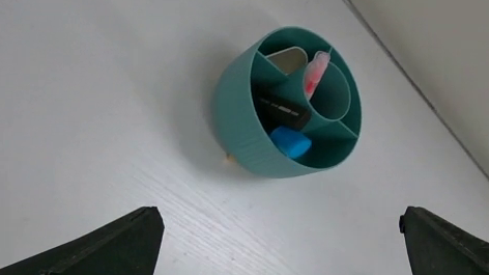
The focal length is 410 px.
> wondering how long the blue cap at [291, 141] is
3.5 centimeters.
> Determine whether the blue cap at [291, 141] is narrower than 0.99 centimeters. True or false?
False.
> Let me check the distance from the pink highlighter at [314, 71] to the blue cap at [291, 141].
6.6 centimeters.
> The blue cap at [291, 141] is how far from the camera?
36.5 centimeters.
